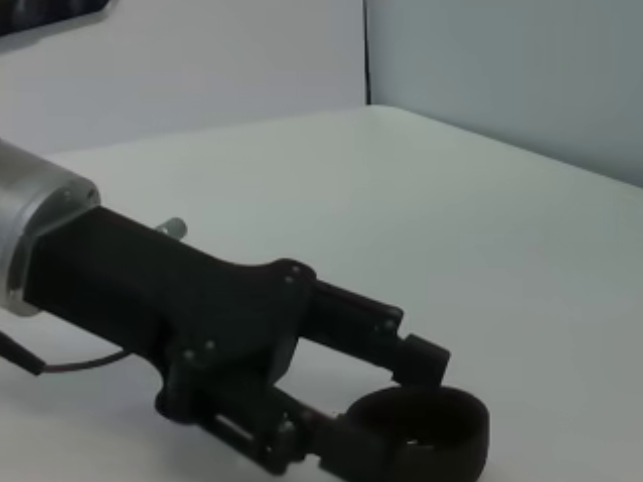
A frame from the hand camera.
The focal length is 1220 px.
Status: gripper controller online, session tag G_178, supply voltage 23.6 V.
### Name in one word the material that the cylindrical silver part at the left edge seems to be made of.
Metal

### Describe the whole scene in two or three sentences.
A robotic gripper with two jaws reaches in from the left over a plain, pale surface. Its jaws are at a dark, round, open-topped container near the bottom of the view. Pale walls or panels stand behind the surface.

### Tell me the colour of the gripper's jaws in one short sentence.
The gripper's jaws are black.

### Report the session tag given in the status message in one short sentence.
The session tag is G_178.

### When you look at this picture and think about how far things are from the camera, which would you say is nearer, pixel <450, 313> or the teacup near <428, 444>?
the teacup near <428, 444>

